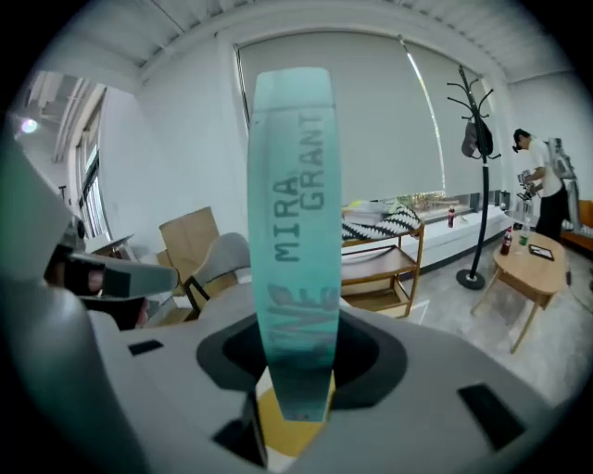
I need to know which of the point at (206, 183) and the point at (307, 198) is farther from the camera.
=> The point at (206, 183).
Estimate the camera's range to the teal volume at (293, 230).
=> About 5.5 cm.
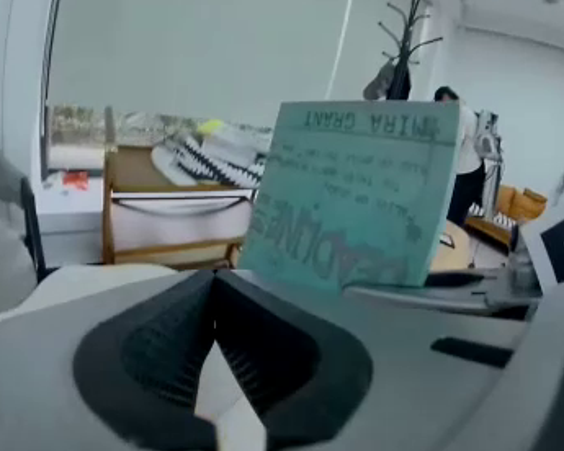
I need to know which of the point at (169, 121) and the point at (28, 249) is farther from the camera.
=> The point at (169, 121).
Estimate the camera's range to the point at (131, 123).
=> About 112.0 cm.
